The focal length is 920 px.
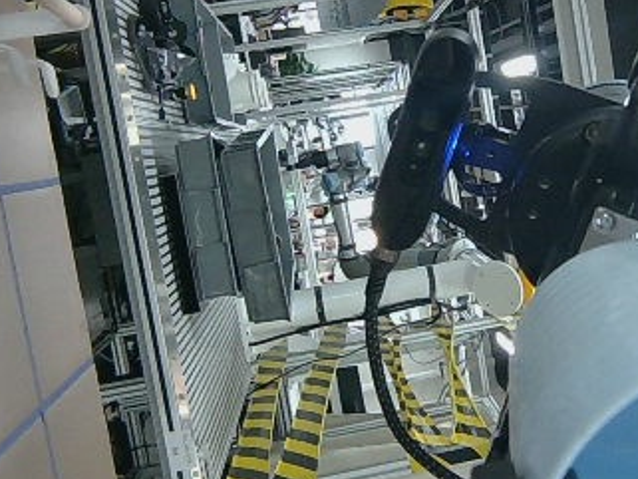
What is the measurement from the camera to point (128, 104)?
178.3 centimetres

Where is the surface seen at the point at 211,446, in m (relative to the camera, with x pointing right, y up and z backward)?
(-0.220, -0.431, -2.009)

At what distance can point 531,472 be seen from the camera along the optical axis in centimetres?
14.4

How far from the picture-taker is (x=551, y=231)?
0.311 meters

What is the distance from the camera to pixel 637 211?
0.260 meters

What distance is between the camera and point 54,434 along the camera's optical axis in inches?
42.83

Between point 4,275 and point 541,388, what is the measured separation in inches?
36.28

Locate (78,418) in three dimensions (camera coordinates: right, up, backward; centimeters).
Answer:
(-28.8, -21.6, -118.5)

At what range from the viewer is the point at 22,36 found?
733 millimetres

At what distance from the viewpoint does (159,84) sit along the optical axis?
2.041m

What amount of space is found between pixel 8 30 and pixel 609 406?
68.2cm

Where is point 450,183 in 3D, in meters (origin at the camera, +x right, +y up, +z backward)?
(0.054, 0.023, -0.377)

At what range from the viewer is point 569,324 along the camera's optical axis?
0.170 m

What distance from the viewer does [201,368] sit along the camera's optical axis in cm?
205.7
